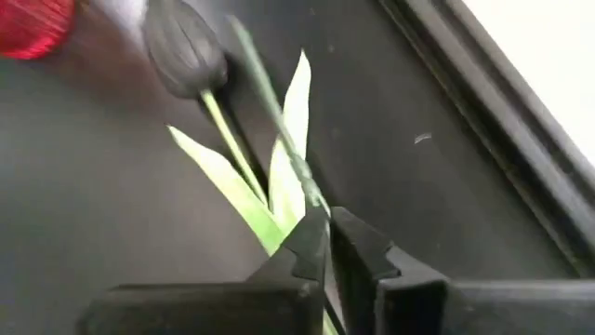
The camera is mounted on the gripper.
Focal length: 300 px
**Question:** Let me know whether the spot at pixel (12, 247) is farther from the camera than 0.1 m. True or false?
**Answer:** true

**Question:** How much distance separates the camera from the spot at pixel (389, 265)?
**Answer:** 0.064 m

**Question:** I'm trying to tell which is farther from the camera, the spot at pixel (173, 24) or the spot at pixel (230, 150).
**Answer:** the spot at pixel (230, 150)

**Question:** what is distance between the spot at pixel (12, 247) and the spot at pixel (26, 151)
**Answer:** 0.057 m

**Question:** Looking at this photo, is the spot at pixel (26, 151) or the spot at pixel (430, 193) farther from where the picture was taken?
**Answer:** the spot at pixel (26, 151)

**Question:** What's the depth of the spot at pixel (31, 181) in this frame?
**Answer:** 0.178 m

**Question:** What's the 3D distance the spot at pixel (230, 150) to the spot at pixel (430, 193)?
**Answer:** 0.102 m

